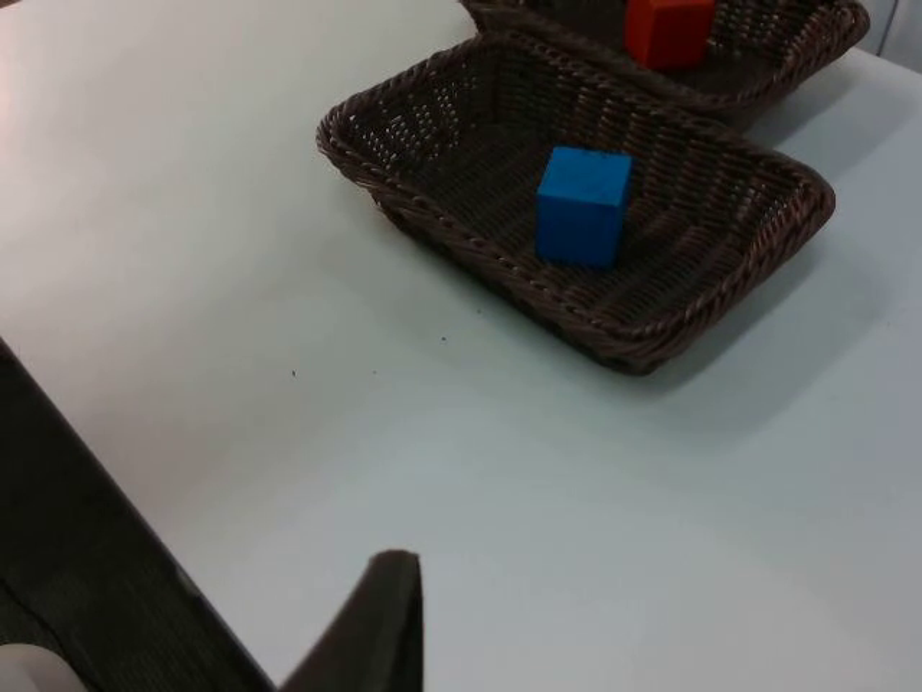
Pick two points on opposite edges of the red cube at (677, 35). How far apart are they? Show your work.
Actual span ≈ 6.3 cm
Opposite edges: (625, 35), (709, 35)
Span in the image = 709 − 625 = 84 px
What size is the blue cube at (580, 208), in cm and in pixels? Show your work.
Actual span ≈ 6.9 cm
Opposite edges: (573, 263), (588, 150)
Span in the image = √((588 − 573)² + (263 − 150)²) = 114 px
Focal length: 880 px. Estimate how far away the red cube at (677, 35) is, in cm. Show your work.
Depth = focal length × actual span ÷ span in the image = 880 × 6.3 ÷ 84 = 66.0 cm
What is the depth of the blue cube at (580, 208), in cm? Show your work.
Depth = focal length × actual span ÷ span in the image = 880 × 6.9 ÷ 114 = 53.3 cm
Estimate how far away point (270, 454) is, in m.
0.479
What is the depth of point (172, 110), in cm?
70.5
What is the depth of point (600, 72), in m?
0.604
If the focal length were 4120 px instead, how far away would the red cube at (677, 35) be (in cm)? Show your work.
Depth = focal length × actual span ÷ span in the image = 4120 × 6.3 ÷ 84 = 309.0 cm
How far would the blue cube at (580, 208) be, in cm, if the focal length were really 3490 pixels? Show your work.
Depth = focal length × actual span ÷ span in the image = 3490 × 6.9 ÷ 114 = 211.2 cm
